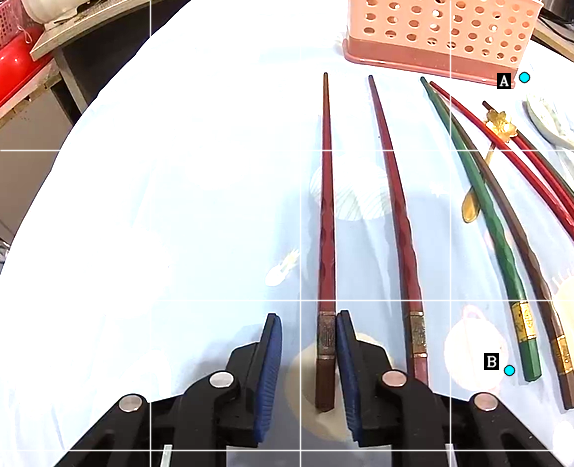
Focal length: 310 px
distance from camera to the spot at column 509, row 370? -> About 10.2 cm.
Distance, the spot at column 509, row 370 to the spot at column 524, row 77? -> About 32.8 cm.
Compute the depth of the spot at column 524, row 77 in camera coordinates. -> About 24.0 cm.
